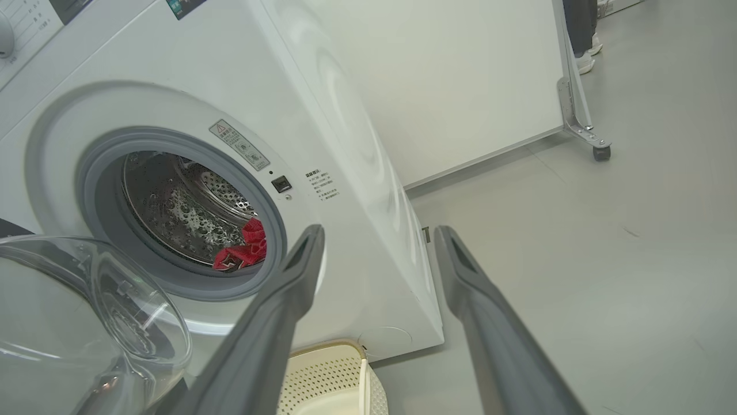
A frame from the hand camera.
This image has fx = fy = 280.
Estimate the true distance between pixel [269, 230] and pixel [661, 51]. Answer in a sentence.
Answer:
They're about 1.690 metres apart.
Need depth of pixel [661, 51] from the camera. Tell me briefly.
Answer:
Close to 1.106 metres.
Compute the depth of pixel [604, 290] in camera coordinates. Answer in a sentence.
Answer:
I'd estimate 0.496 metres.
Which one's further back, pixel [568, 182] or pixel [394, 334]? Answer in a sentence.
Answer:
Pixel [568, 182] sits farther back.
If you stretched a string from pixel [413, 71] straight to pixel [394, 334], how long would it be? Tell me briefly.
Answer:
Around 0.694 metres.
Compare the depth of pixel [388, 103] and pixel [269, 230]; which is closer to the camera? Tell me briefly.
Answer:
Closer: pixel [269, 230]
